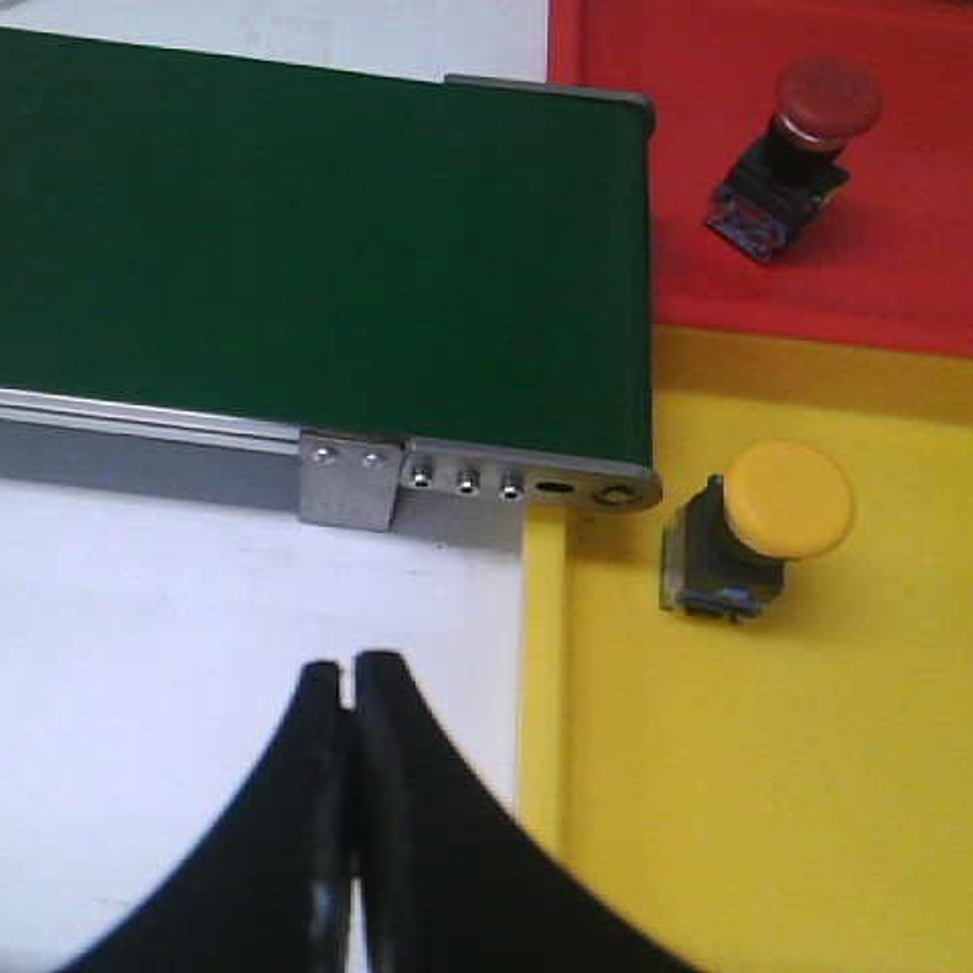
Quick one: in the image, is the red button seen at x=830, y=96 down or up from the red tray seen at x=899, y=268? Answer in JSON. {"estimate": "up"}
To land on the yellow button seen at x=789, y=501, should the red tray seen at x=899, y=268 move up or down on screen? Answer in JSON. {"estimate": "down"}
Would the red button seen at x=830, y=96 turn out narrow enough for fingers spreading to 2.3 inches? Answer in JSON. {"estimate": true}
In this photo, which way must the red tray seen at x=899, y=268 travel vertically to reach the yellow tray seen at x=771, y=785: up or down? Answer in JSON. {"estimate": "down"}
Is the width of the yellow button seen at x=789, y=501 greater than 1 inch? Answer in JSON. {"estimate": true}
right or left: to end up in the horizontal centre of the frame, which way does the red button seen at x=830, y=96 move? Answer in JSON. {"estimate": "left"}
